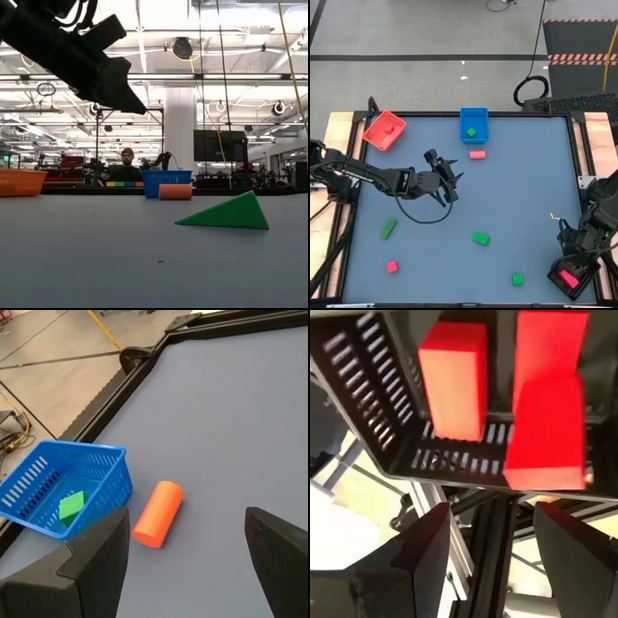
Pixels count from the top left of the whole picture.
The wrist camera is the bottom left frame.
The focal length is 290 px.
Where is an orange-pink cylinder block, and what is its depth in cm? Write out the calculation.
Location: (158, 514)
Opposite edges: (143, 545), (175, 483)
Size in the image = √((175 − 143)² + (545 − 483)²) = 70 px
Real size ≈ 6.7 cm
Distance from the camera = focal length × real size ÷ size in the image = 290 × 6.7 ÷ 70 = 27.8 cm
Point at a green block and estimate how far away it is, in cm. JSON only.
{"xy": [71, 504], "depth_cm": 31.9}
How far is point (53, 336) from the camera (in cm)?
446.5
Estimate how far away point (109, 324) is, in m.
3.869
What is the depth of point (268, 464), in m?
0.298
